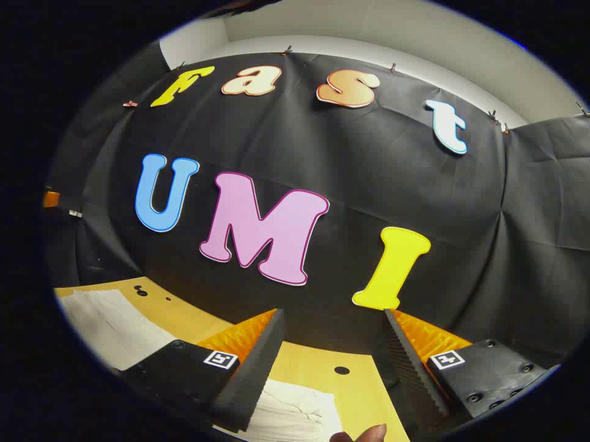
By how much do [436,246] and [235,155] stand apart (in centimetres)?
67.5

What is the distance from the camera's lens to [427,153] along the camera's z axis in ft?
1.532

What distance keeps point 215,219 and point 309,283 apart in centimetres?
35.3

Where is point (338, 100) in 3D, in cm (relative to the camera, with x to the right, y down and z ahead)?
(12.1, -44.2, 51.4)

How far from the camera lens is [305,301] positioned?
22.36 inches

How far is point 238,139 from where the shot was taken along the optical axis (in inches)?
21.35

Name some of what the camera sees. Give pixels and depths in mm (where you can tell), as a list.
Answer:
- tabletop [304,363]: 504 mm
- white cloth [112,328]
- white trousers [294,415]

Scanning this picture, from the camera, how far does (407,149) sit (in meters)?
0.478

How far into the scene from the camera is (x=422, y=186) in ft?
1.541

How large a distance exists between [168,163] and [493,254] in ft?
3.866

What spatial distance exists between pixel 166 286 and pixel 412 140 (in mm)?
1111

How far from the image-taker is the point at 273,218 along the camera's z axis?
0.540 metres

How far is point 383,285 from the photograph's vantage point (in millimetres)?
509

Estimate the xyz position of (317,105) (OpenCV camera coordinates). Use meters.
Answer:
(0.053, -0.416, 0.525)

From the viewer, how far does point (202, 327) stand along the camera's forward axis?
556 mm
